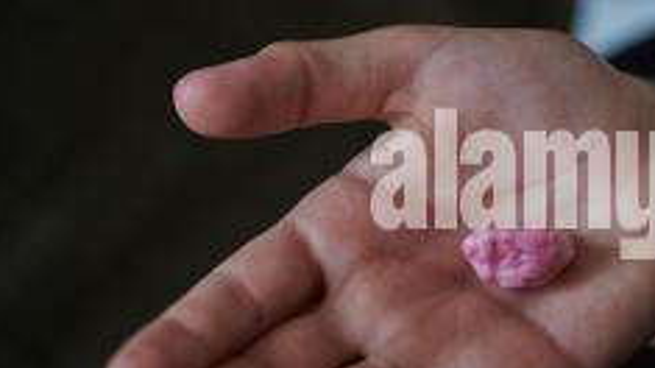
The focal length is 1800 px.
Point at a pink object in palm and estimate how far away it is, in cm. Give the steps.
Pixel: (519, 255)
Endpoints: (464, 257), (575, 255)
Apparent size = sqrt((575 - 464)^2 + (257 - 255)^2) = 111 px
Real size: about 2.8 cm
Depth = focal length * real size / apparent size = 1800 * 2.8 / 111 = 45.4 cm
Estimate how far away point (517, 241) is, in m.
0.453
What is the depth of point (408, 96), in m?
0.451
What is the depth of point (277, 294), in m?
0.429
